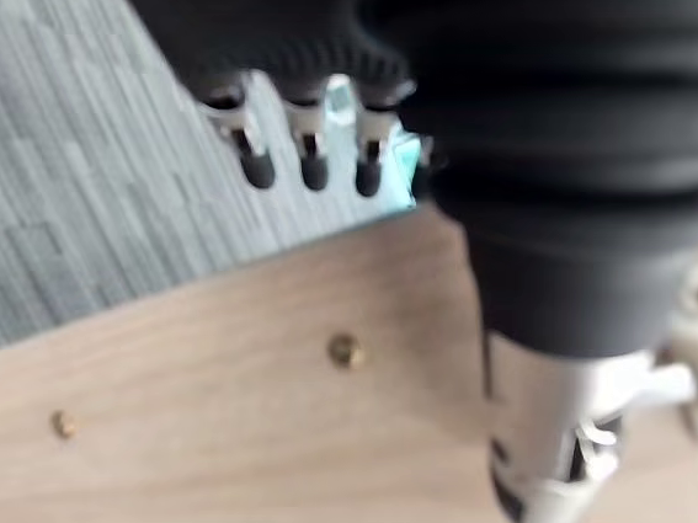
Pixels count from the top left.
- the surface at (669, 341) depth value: 104 millimeters
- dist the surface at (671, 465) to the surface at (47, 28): 1233 millimeters
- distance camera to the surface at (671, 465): 111 millimeters
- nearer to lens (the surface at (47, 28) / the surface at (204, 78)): the surface at (204, 78)
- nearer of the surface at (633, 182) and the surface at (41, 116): the surface at (633, 182)
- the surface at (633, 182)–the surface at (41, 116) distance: 1068 millimeters
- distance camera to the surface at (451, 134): 45 millimeters
